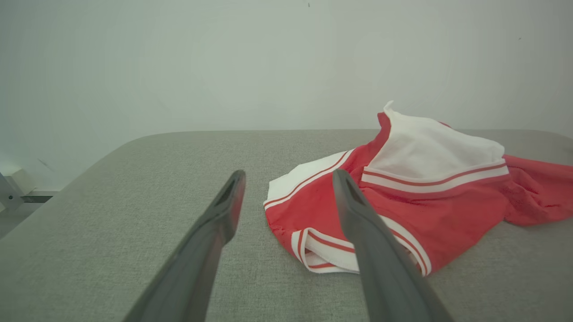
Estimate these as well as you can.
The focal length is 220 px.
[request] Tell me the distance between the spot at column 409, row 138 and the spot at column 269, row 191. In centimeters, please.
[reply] Around 16.7cm, point to point.
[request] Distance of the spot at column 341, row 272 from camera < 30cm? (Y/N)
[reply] Y
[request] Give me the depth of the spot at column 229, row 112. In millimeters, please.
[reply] That's 625mm.
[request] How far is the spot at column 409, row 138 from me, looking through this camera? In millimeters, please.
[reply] Roughly 226mm from the viewpoint.
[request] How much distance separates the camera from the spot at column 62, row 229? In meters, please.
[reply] Close to 0.240m.
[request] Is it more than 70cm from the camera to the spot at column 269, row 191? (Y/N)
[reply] N
